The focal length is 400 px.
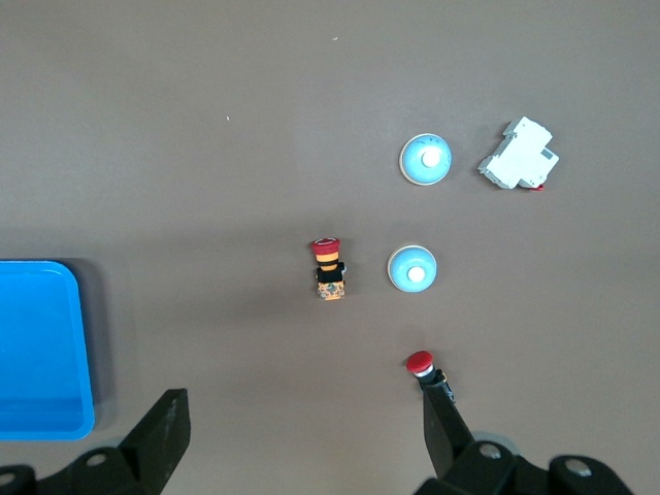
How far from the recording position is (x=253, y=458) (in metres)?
0.599

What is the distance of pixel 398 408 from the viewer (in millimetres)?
576

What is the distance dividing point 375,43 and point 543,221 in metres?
0.315

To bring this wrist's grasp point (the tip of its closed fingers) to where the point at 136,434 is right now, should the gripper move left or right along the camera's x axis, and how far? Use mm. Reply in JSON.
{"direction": "left", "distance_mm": 47}

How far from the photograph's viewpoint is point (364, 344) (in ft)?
1.841

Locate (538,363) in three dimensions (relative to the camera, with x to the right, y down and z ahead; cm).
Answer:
(29.0, 16.1, 55.7)

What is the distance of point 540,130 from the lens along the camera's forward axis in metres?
0.471

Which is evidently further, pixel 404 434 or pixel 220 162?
pixel 404 434

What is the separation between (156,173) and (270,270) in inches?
7.83

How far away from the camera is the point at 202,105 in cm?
51.1

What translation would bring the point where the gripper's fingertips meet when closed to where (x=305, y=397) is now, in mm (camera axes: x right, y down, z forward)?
(-28, 156, 414)

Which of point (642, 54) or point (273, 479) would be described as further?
point (273, 479)

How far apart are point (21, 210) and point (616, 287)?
816mm

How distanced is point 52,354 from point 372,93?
0.581 meters

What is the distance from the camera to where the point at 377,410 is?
1.897ft

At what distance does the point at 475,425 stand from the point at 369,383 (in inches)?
6.64

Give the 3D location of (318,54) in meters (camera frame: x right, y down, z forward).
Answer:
(-0.018, -0.244, 0.496)

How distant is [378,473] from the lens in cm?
59.7

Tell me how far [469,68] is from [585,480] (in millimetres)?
502

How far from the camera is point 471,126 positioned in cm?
50.6

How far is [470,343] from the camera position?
21.88 inches

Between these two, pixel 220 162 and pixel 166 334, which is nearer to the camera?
pixel 220 162

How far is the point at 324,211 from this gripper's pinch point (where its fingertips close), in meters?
0.383

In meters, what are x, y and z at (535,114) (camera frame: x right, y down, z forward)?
(0.257, -0.170, 0.500)

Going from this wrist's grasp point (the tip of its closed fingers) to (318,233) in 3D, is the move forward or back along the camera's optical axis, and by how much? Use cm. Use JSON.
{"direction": "forward", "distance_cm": 37.2}
